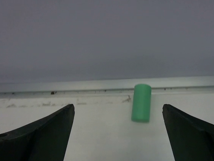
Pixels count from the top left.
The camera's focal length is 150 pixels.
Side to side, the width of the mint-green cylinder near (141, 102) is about 3.0 cm.
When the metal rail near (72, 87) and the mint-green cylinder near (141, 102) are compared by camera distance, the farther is the metal rail.
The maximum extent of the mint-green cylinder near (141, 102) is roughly 6.8 cm.
